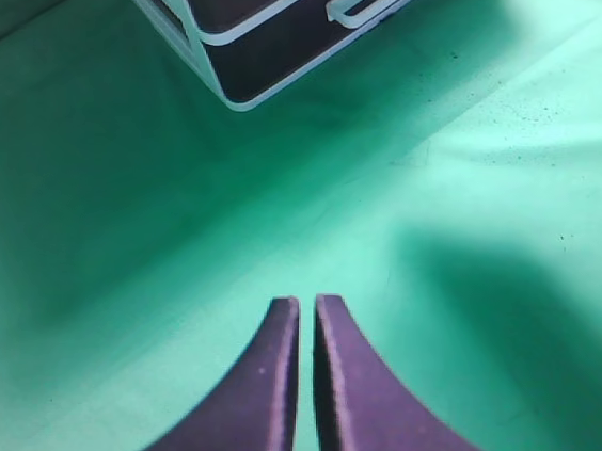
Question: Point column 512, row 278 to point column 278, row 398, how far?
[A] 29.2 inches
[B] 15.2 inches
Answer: B

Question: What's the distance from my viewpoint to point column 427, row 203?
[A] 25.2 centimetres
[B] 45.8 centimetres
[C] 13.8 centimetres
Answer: B

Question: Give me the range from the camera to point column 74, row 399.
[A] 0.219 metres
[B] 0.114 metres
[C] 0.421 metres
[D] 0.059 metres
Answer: C

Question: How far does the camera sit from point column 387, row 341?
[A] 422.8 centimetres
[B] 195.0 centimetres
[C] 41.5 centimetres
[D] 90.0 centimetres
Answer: C

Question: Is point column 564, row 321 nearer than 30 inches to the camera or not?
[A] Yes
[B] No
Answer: A

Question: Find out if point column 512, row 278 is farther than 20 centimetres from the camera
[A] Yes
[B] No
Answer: A

